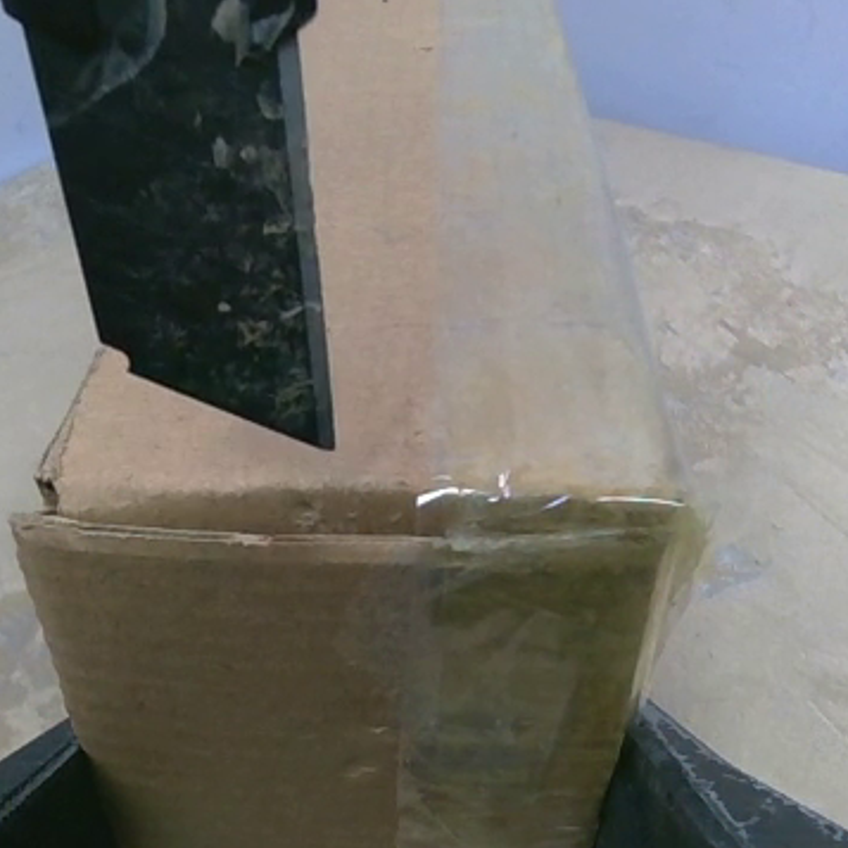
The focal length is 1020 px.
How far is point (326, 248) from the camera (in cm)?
12.3
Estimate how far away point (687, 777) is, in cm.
10.6
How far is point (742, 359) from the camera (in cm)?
44.2
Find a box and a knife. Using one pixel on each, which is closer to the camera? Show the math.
Box: pixel (350, 621), depth ≈ 9.8 cm
Knife: pixel (162, 51), depth ≈ 7.2 cm
Compare the depths: 7.2 < 9.8
Closer to the camera: knife
